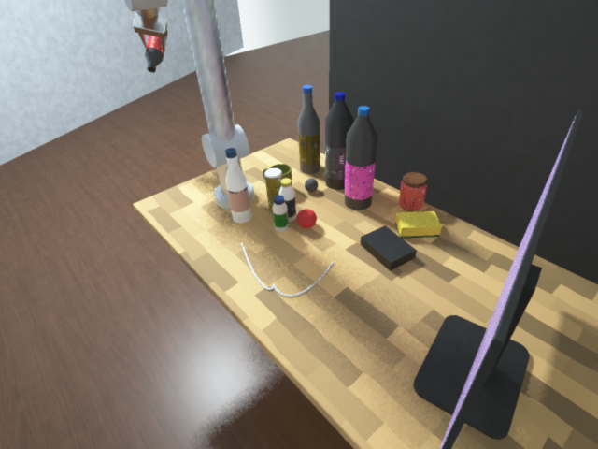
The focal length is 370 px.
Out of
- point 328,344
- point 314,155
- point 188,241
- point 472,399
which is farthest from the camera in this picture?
point 314,155

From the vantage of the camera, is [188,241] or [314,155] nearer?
[188,241]

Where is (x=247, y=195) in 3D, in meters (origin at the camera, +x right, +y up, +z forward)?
(-0.154, 0.085, 1.111)

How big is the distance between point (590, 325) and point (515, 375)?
0.244m

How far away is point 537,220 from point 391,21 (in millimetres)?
1099

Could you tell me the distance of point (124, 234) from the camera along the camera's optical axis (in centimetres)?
231.9

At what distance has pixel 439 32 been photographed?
1167mm

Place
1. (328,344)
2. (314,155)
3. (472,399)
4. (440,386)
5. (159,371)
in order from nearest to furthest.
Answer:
(472,399), (440,386), (328,344), (314,155), (159,371)

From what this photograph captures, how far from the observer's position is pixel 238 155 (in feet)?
3.700

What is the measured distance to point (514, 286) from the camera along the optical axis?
0.343 meters

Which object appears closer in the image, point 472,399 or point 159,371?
point 472,399

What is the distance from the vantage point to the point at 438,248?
1.021 meters

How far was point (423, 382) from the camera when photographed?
0.717 m

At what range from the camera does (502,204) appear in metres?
1.261

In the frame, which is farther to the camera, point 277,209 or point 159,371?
point 159,371

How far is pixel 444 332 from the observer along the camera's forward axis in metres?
0.801

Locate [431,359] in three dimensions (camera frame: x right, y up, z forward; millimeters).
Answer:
(266, -272, 753)

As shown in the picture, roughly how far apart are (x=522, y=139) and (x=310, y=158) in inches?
25.98

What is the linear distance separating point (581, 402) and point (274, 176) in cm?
86.0

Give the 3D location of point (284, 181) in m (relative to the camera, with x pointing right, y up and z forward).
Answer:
(-0.042, 0.123, 1.079)

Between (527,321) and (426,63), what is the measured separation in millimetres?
863

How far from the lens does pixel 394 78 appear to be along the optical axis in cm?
136.3

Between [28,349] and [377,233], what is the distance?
1.676m
